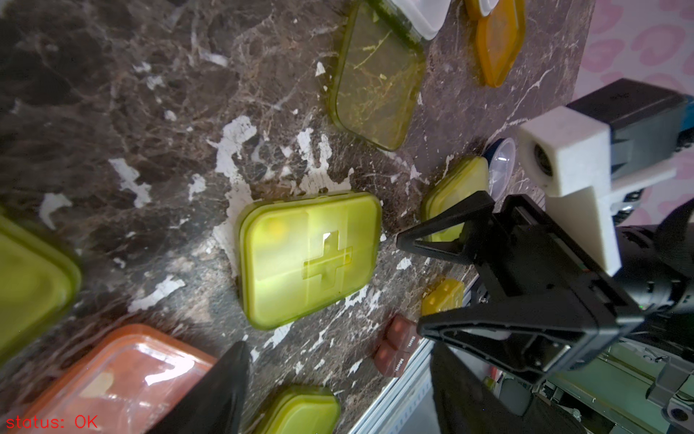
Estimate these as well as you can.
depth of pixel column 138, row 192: 0.102 meters.
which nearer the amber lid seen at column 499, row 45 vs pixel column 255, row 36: Pixel column 255, row 36.
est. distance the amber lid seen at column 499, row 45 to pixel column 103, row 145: 0.305 meters.
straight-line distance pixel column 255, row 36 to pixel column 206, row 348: 0.157 meters.
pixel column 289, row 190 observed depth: 0.146 meters.
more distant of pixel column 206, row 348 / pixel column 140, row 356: Pixel column 206, row 348.
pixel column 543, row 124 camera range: 0.119 meters.
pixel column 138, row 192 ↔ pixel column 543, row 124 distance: 0.189 meters.
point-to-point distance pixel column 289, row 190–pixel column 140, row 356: 0.099 meters.
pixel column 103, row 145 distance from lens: 0.092 meters.
